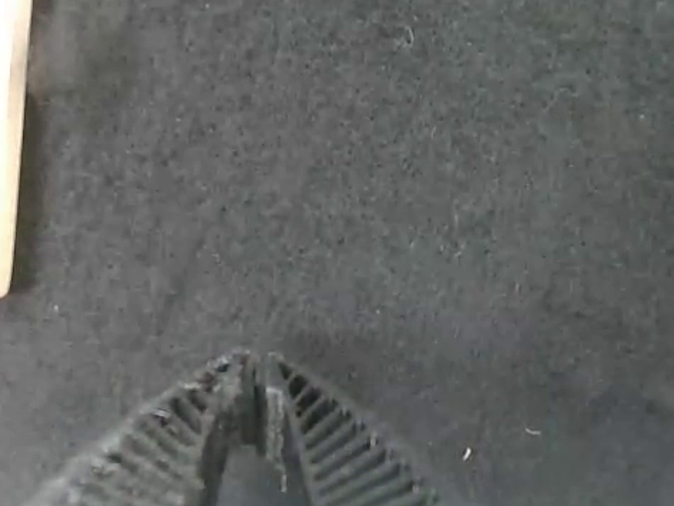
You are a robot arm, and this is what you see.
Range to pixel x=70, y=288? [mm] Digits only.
133
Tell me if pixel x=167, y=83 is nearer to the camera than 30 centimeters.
Yes.
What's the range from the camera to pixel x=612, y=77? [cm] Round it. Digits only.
15
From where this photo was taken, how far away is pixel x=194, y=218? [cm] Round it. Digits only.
14
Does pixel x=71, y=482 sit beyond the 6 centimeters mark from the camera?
Yes.
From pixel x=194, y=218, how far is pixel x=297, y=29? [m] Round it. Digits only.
0.05
